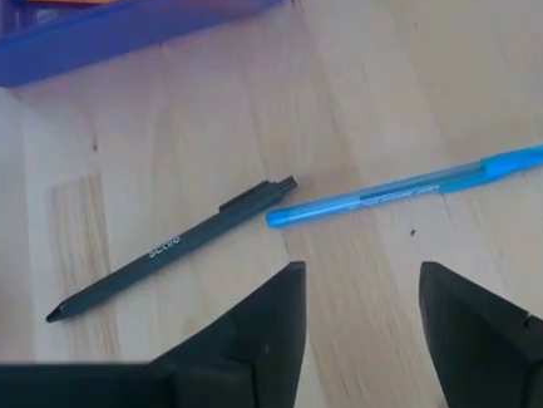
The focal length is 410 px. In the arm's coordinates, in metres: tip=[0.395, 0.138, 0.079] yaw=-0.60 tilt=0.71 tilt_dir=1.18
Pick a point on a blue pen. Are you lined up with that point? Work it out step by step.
Blue pen: pixel (418, 185)
Going straight down, the gripper lands at: (383, 317)
Offset right in the image: about 0.021 m
Offset up in the image: about 0.064 m
Image right, in the arm's axes = (cos(yaw), sin(yaw)) = (cos(-0.60), sin(-0.60)) = (0.825, -0.565)
Image up, in the arm's axes = (-sin(yaw), cos(yaw)) = (0.565, 0.825)
Move = offset right * image right + offset up * image up = 0.021 * (0.825, -0.565) + 0.064 * (0.565, 0.825) = (0.053, 0.041) m
Target = tip + move = (0.395, 0.138) + (0.053, 0.041) = (0.448, 0.179) m
Distance to move = sqrt(0.053^2 + 0.041^2) = 0.067 m
Lined up (within 0.02 m)? 0.067 >= 0.02, so no
